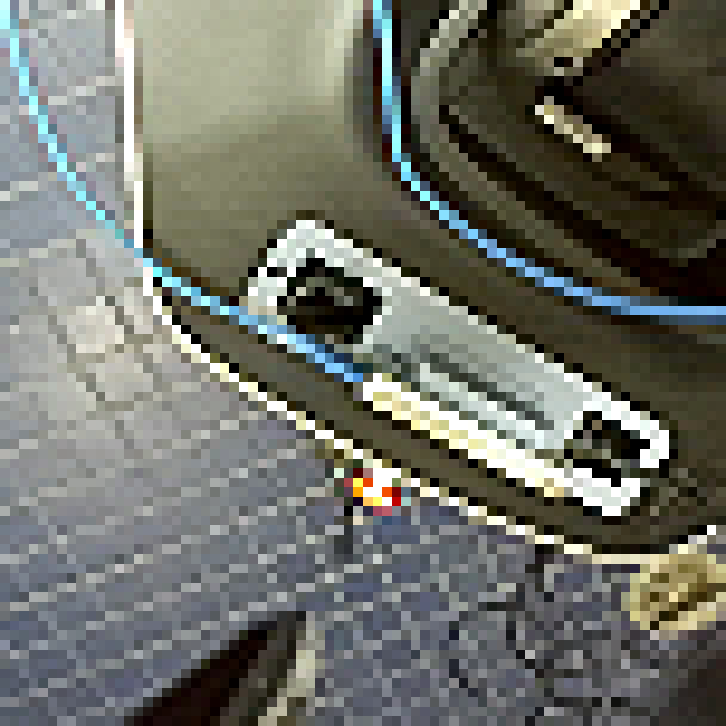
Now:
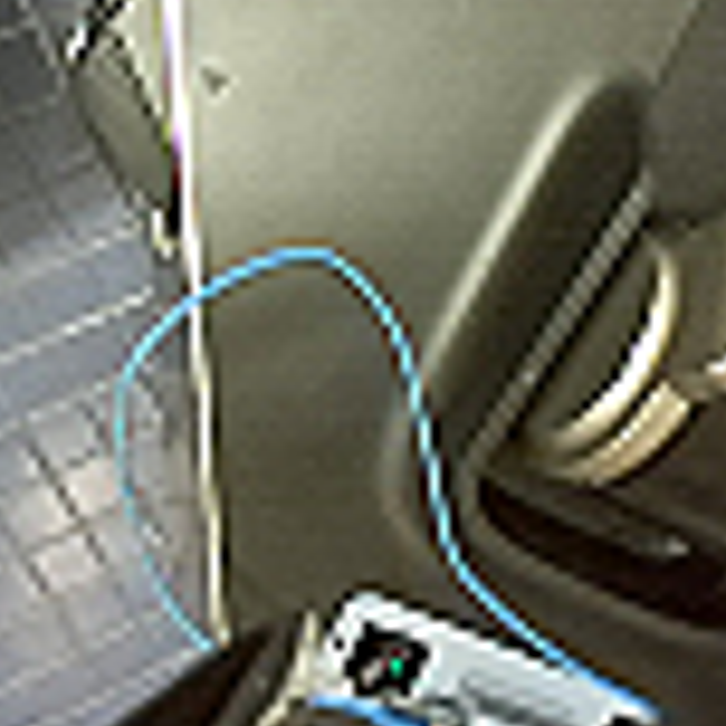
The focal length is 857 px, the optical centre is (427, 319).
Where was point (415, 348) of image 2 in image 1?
out of view
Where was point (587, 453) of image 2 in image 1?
[560, 14]
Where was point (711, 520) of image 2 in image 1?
[713, 134]
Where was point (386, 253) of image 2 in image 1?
out of view
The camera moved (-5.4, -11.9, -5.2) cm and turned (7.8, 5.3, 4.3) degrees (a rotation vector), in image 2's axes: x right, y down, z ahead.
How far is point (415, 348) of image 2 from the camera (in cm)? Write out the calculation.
In image 1: out of view, so can't triangulate
Depth by eye ≈ 39.4 cm
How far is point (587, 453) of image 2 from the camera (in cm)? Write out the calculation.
In image 1: (560, 14)
Lens distortion: small
Without the rotation = (560, 14) rotated by (-7.8, -5.3, -4.3) degrees = (458, 136)
Disparity in y = 136 - 453 = -317 px
Pixels from centre = 136 - 319 = -183 px
Depth = (focal length · move down - pixels from centre · move ahead) / disparity = (857 · (-11.9) - (-183) · (-5.2)) / (-317) = (-10198.3 - 951.6) / (-317) = -11149.9 / (-317) = 35.2 cm
